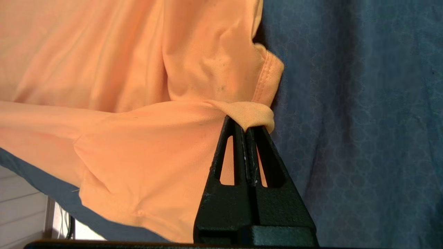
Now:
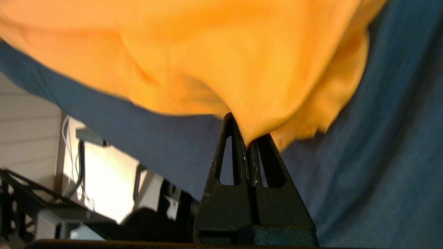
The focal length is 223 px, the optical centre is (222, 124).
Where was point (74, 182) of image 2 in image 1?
[64, 235]
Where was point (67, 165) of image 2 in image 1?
[57, 218]
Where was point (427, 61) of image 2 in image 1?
[310, 183]
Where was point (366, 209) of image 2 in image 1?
out of view
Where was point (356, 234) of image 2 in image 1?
out of view
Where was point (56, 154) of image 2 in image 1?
[45, 208]
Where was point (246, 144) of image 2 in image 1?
on the gripper
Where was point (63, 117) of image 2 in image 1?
hidden
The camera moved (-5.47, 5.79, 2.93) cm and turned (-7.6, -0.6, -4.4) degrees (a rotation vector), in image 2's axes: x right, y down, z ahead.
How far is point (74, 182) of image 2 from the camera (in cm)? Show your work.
In image 1: (64, 235)
Lens distortion: small
Without the rotation = (64, 235) rotated by (7.6, 0.6, 4.4) degrees = (69, 188)
Parallax in y = 188 - 182 = 6 px, too small to triangulate
Depth ~ 131.7 cm
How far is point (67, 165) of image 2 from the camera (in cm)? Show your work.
In image 1: (57, 218)
Lens distortion: small
Without the rotation = (57, 218) rotated by (7.6, 0.6, 4.4) degrees = (62, 172)
Parallax in y = 172 - 165 = 7 px, too small to triangulate
Depth ~ 133.4 cm
